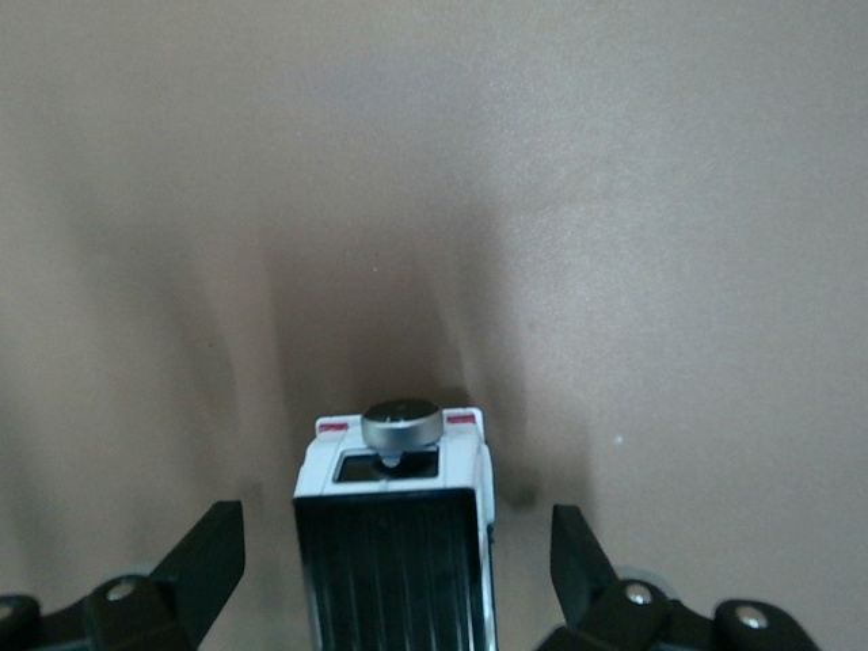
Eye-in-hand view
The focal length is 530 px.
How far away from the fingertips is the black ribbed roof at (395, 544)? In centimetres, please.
Measured at the fingertips, my distance to the black ribbed roof at (395, 544) is 4.3 centimetres.

